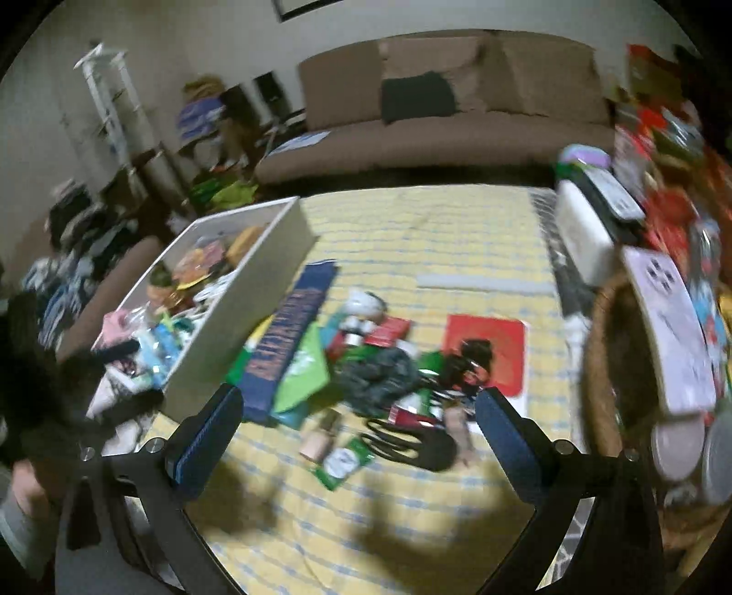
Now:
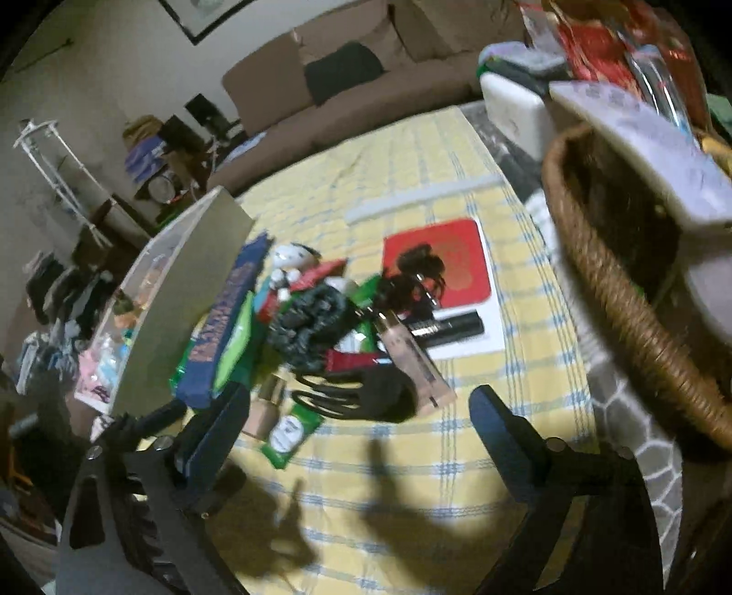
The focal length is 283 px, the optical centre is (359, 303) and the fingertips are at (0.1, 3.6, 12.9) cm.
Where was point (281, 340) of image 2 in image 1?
[350, 384]
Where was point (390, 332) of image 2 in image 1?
[453, 411]
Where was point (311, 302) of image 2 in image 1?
[390, 364]
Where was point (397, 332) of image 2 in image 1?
[457, 412]
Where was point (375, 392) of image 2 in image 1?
[433, 451]
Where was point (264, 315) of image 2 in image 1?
[332, 353]
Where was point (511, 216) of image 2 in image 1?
[552, 330]
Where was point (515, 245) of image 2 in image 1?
[549, 357]
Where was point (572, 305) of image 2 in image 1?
[574, 418]
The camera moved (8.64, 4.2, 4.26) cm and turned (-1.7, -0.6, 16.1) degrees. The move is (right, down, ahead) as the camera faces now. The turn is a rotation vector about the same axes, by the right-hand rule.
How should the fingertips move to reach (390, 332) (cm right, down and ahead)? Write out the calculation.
Match in image 1: (453, 411)
Lens distortion: too large to triangulate
Estimated depth ≈ 18.7 cm
Right of the camera = (x - centre x) · depth / focal length = (390 - 359) · 18.7 / 283 = 2.0 cm
Down from the camera = (y - centre y) · depth / focal length = (332 - 303) · 18.7 / 283 = 1.9 cm
From the fingertips = (right, down, depth) - fingertips = (2.0, 1.9, 18.7) - (0.1, 3.6, 12.9) = (1.9, -1.7, 5.8) cm
Would closing now pinch that exact spot? no
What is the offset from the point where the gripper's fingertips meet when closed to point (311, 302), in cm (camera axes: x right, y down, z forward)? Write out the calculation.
Match in image 1: (390, 364)
Lens distortion: small
Without the rotation = (390, 364) rotated by (1.7, 0.6, -16.1) degrees = (407, 344)
Shift in x = 407 - 311 = 96 px
Pixels from centre = 407 - 359 = 48 px
Depth = (focal length · move right - pixels from centre · move ahead) / shift = (283 · 8.64 - 48 · 4.26) / 96 = (2445.12 - 204.48) / 96 = 2240.64 / 96 = 23.3 cm
Right of the camera = (x - centre x) · depth / focal length = (311 - 359) · 23.3 / 283 = -4.0 cm
Down from the camera = (y - centre y) · depth / focal length = (302 - 303) · 23.3 / 283 = -0.1 cm
From the fingertips = (right, down, depth) - fingertips = (-4.0, -0.1, 23.3) - (0.1, 3.6, 12.9) = (-4.1, -3.7, 10.4) cm
Would closing now pinch that exact spot? no
